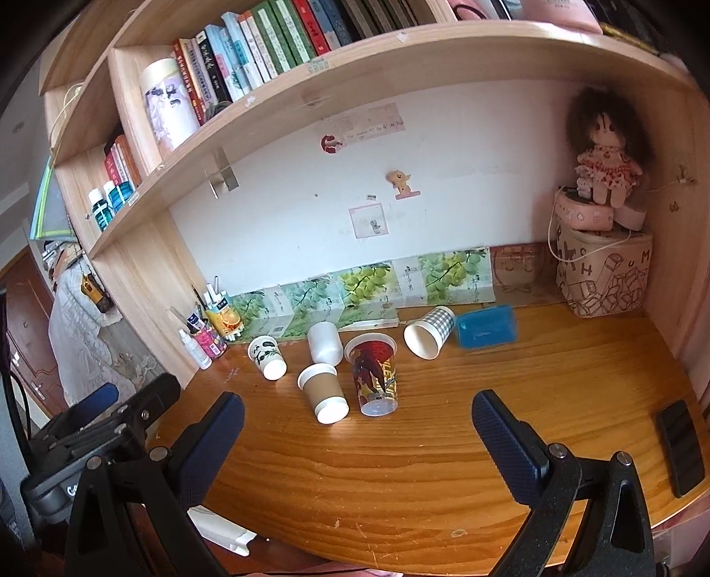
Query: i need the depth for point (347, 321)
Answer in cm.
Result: 64.8 cm
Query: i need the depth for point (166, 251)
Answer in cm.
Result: 62.3 cm
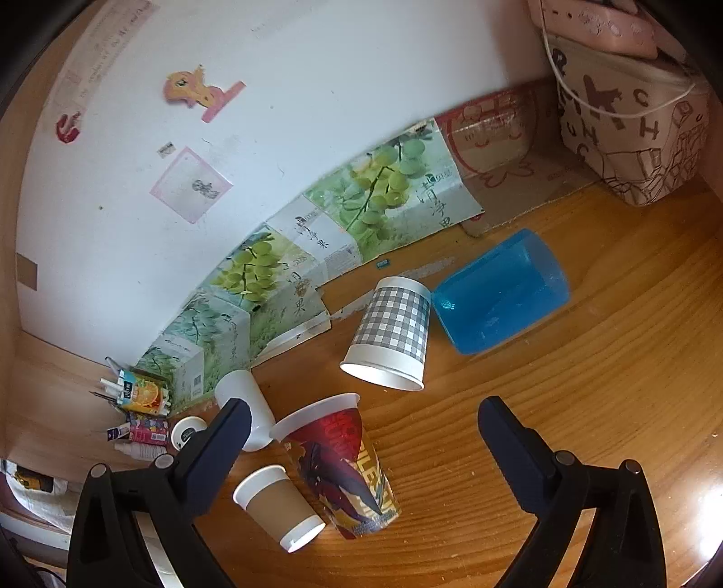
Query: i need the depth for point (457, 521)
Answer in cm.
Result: 18.2 cm
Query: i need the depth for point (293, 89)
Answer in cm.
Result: 17.3 cm
